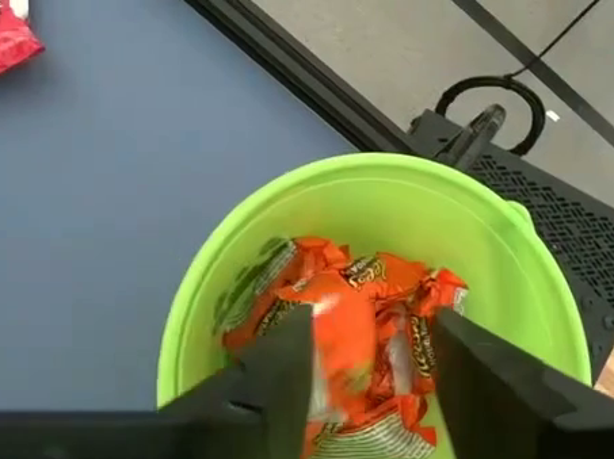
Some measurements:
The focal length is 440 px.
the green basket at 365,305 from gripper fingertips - 7 cm
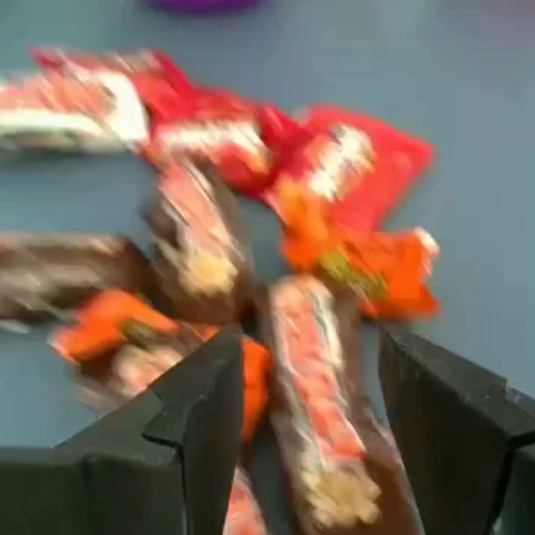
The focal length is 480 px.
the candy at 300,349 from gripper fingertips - 4 cm
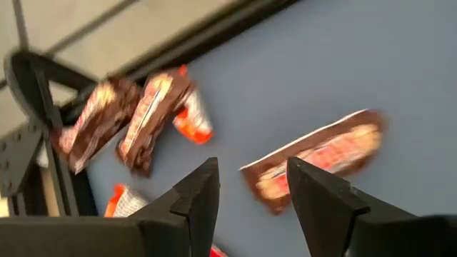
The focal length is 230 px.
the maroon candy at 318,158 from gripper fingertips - 5 cm
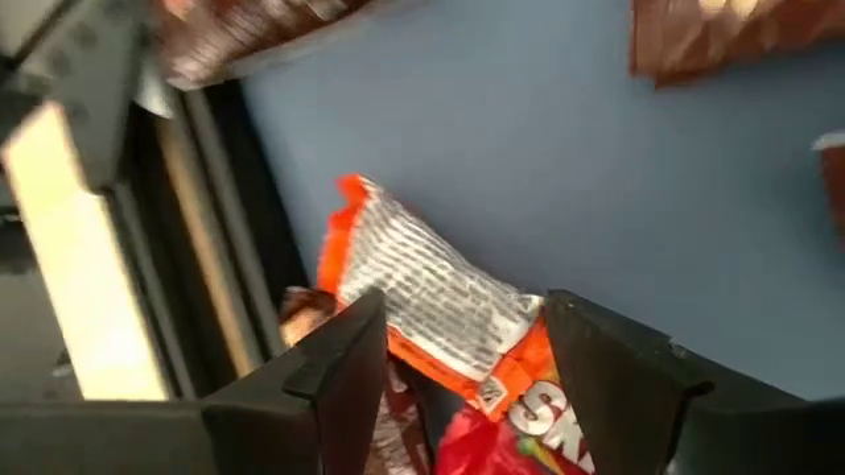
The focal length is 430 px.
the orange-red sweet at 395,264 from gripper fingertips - 2 cm
